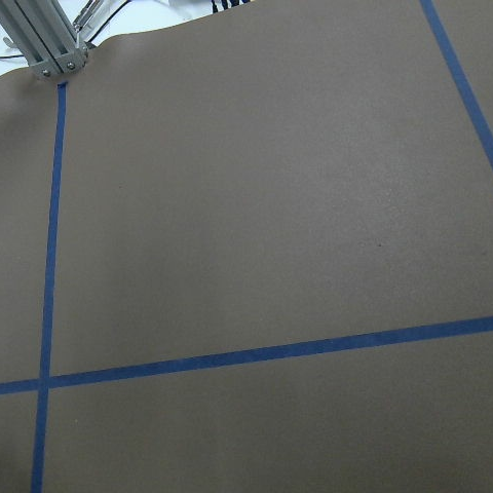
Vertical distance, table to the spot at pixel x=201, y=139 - 0.00 meters
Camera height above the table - 0.37 meters
